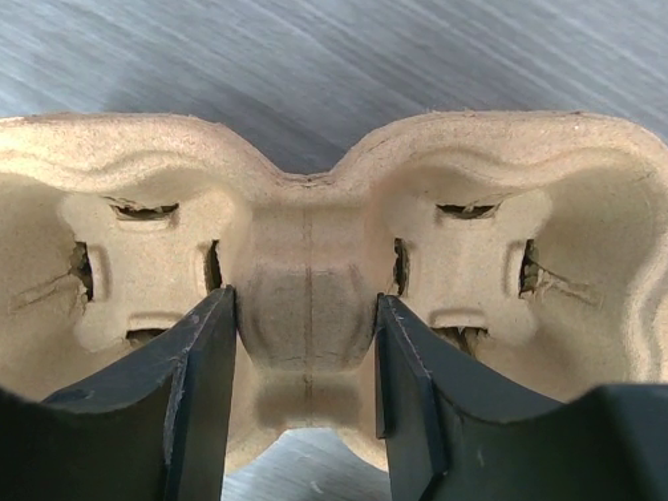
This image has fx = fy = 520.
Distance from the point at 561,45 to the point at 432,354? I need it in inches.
6.8 inches
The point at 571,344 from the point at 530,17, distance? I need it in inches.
5.2 inches
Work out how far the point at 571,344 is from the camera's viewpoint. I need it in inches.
6.8 inches
